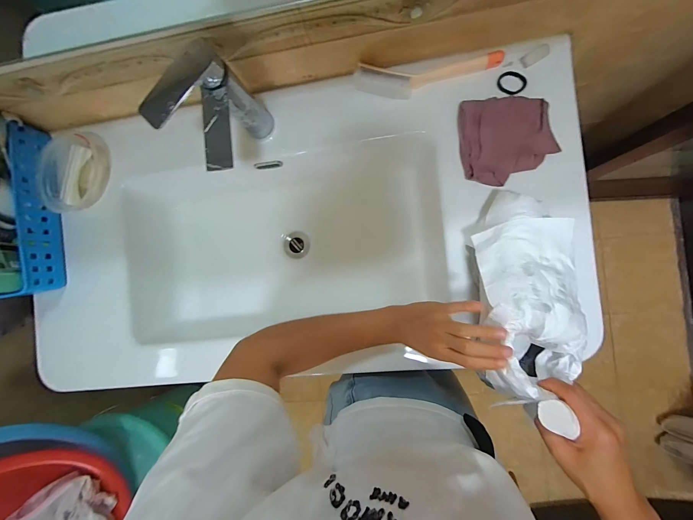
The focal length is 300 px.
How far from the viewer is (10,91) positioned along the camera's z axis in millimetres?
434

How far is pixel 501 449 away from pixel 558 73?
1373mm

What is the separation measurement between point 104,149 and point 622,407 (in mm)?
1798

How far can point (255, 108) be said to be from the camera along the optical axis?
460 mm

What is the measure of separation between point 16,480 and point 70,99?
655 millimetres

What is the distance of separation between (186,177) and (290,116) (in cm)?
28.5

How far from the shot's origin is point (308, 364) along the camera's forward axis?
395 mm

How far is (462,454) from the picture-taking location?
1.041ft

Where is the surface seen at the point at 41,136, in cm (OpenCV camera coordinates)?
(-55.7, -22.6, 54.1)

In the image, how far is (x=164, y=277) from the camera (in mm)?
628

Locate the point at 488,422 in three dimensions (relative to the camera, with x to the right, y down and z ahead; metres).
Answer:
(0.607, 0.694, 1.263)

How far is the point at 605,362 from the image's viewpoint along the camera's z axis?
45.90 inches

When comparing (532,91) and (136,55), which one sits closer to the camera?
(136,55)

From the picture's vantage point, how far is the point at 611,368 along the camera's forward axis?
1.159 m

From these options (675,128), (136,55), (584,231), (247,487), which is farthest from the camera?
(675,128)

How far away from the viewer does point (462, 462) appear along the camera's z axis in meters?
0.300

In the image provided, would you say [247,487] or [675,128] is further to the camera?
[675,128]

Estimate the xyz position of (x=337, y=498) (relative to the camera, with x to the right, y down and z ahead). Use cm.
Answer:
(-0.7, 18.3, 22.6)

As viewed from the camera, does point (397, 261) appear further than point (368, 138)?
Yes

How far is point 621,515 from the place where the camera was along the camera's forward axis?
284 millimetres

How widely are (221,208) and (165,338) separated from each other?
316 mm

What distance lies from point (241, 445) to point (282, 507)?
6.0 centimetres

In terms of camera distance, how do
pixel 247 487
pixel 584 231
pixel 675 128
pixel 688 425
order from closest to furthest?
pixel 247 487, pixel 584 231, pixel 675 128, pixel 688 425
